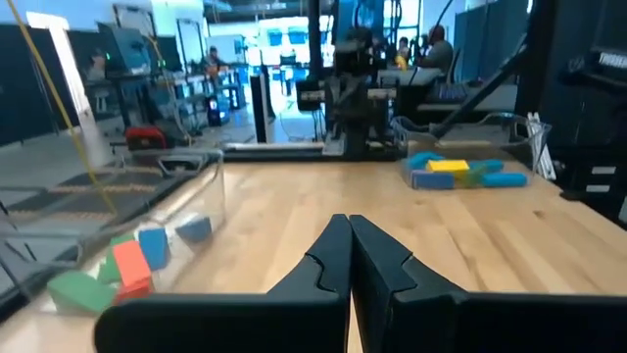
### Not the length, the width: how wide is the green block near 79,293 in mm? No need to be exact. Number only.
44

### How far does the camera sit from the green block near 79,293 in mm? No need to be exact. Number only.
339

